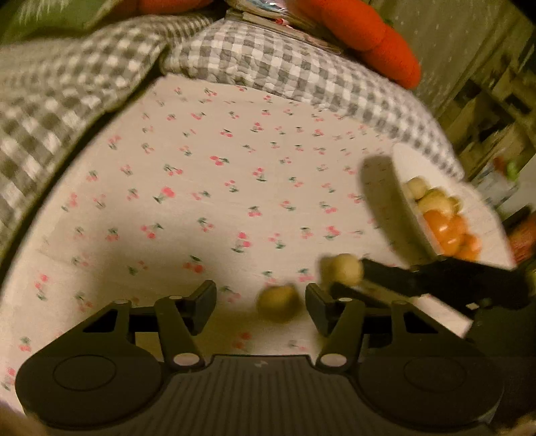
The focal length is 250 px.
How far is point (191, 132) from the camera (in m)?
0.241
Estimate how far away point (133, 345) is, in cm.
6.2
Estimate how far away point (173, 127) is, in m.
0.239
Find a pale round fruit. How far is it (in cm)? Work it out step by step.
Location: (277, 303)
Edge pixels: (277, 285), (281, 323)
Apparent span = √((281 - 277)² + (323 - 285)²) = 38 px
Physical span ≈ 2.5 cm
Distance from the camera = focal length · physical span / apparent span = 250 · 2.5 / 38 = 16.4 cm
